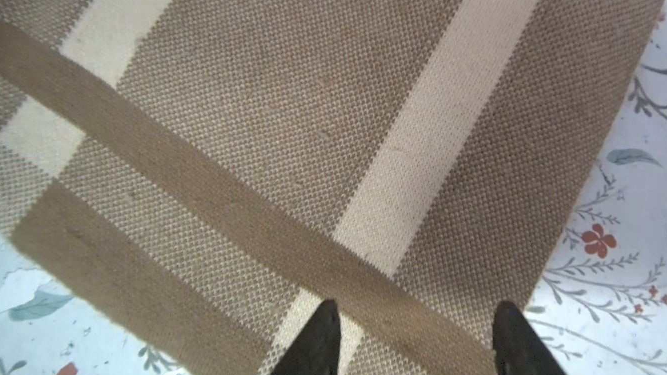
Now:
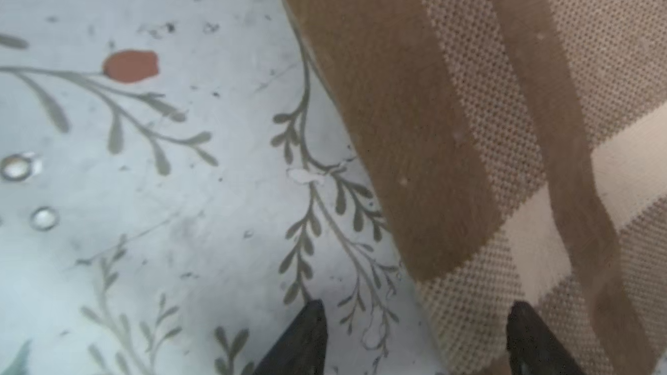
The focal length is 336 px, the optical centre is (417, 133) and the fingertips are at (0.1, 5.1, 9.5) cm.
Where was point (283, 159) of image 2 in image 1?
[155, 373]
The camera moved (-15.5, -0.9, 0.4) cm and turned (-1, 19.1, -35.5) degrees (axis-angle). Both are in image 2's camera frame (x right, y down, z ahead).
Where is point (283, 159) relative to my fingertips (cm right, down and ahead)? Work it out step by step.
In image 1: (155, 373)
Lens distortion: small
Without the rotation = (155, 373) rotated by (1, -19.1, 35.5) degrees = (-264, 146)
Shift in x = -264 − 283 = -547 px
Pixels from centre = -264 − 417 = -681 px
Depth = (focal length × move right − pixels from centre × move ahead) / shift = (336 × (-15.5) − (-681) × 0.4) / (-547) = (-5208 − (-272.4)) / (-547) = -4935.6 / (-547) = 9.0 cm
Right of the camera = (x − centre x) × depth / focal length = (283 − 417) × 9.0 / 336 = -3.6 cm
Down from the camera = (y − centre y) × depth / focal length = (159 − 133) × 9.0 / 336 = 0.7 cm
From the fingertips = (right, down, depth) − fingertips = (-3.6, 0.7, 9.0) − (0.1, 5.1, 9.5) = (-3.7, -4.4, -0.5) cm
Between the fingers? no
